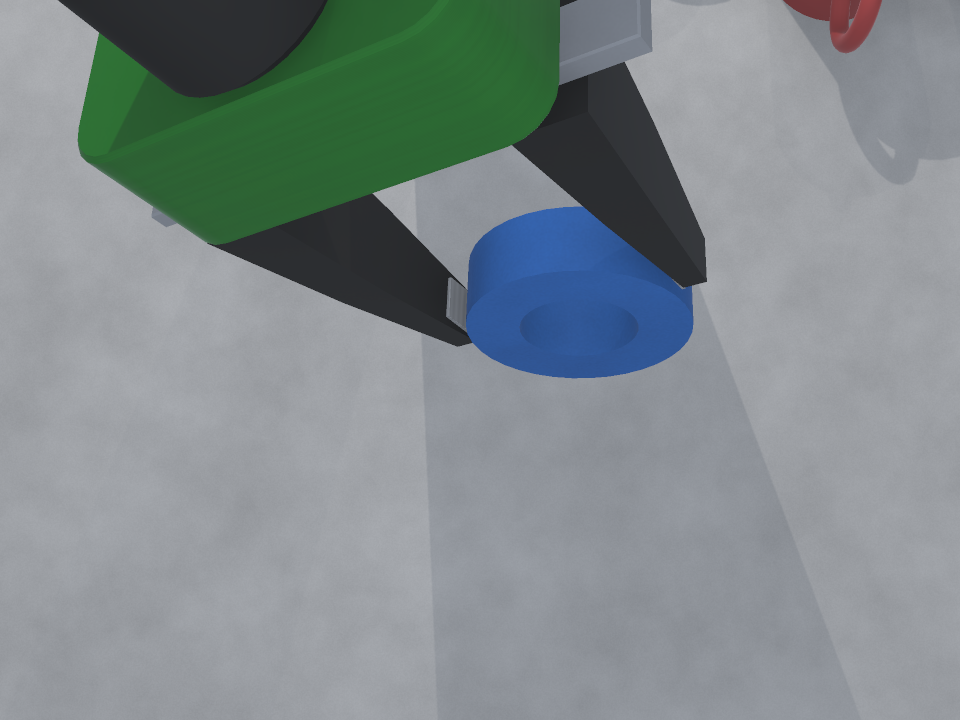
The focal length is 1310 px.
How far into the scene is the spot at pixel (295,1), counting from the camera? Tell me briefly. 23.5 cm, roughly.
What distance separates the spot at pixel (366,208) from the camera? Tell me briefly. I'd estimate 33.4 cm.
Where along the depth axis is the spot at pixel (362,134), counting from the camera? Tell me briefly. Looks like 25.3 cm.
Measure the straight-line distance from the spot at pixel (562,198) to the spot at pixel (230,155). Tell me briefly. Looks like 45.7 cm.
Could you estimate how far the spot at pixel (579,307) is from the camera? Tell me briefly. It's roughly 37.3 cm from the lens.
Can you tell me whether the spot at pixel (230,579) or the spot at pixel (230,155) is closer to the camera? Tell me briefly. Pretty sure it's the spot at pixel (230,155).
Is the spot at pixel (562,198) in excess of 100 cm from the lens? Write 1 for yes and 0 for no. 0
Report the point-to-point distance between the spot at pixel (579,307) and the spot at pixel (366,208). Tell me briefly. Straight line: 7.4 cm.
